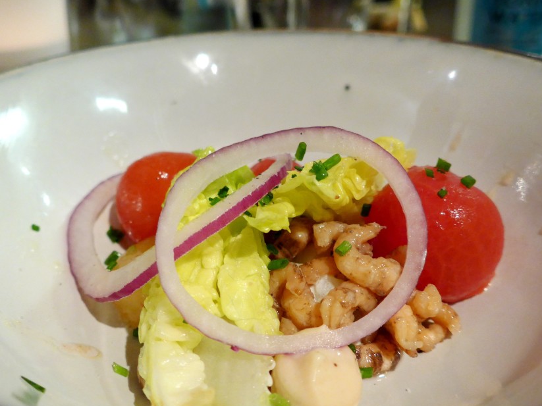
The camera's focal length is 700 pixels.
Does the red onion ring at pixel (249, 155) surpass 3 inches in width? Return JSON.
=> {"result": false}
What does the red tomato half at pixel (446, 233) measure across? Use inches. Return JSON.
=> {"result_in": 1.2}
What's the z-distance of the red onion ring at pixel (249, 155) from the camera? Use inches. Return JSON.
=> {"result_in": 5.4}
